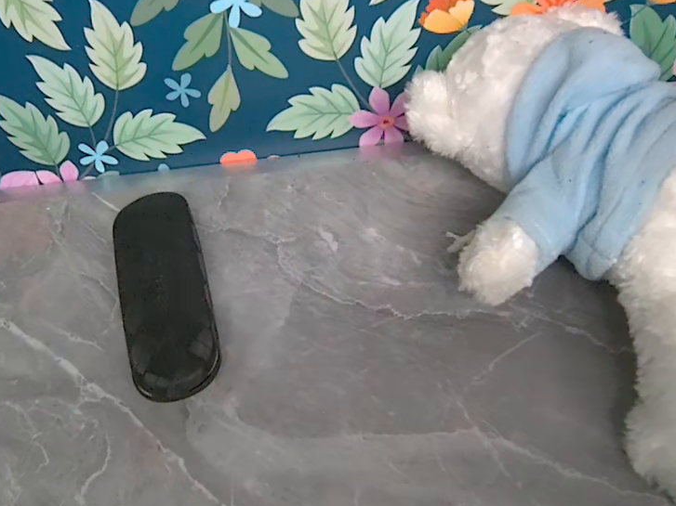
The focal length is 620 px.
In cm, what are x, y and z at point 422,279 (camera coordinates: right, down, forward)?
(5.5, 1.7, 44.3)

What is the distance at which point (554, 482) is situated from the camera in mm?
355

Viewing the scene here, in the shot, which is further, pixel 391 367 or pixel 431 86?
pixel 431 86

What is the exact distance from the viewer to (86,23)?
0.439 meters

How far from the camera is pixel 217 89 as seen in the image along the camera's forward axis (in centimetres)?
48.5

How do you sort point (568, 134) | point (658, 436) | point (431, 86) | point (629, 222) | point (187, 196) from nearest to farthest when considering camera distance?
point (658, 436) → point (629, 222) → point (568, 134) → point (431, 86) → point (187, 196)

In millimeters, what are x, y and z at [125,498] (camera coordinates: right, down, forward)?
(-125, 134, 353)

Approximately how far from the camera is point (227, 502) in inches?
13.79

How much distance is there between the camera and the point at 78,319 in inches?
17.04

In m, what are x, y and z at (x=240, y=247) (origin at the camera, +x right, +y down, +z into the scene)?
(-0.077, -0.004, 0.471)

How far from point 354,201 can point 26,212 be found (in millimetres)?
279

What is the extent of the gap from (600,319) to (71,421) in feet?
1.118

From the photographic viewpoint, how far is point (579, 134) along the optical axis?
377 millimetres

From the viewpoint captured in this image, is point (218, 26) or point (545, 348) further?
point (218, 26)

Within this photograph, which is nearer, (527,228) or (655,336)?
(655,336)

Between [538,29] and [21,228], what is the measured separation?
0.417 metres

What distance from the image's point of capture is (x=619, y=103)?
1.221ft

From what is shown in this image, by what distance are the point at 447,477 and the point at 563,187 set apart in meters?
0.167

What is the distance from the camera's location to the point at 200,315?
393 millimetres

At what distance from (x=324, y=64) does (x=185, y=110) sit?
0.117 metres

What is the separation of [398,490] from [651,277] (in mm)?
173

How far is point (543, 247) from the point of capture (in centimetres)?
37.4

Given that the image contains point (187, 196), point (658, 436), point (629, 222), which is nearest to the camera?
point (658, 436)
